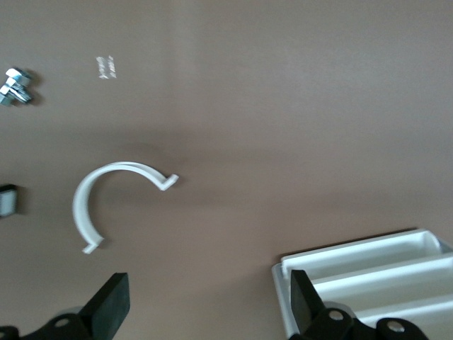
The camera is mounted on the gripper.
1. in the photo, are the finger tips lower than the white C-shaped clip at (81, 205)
Yes.
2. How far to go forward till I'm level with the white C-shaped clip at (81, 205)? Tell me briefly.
Around 0.274 m to go.
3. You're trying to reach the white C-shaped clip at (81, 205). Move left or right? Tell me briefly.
The white C-shaped clip at (81, 205)? left.
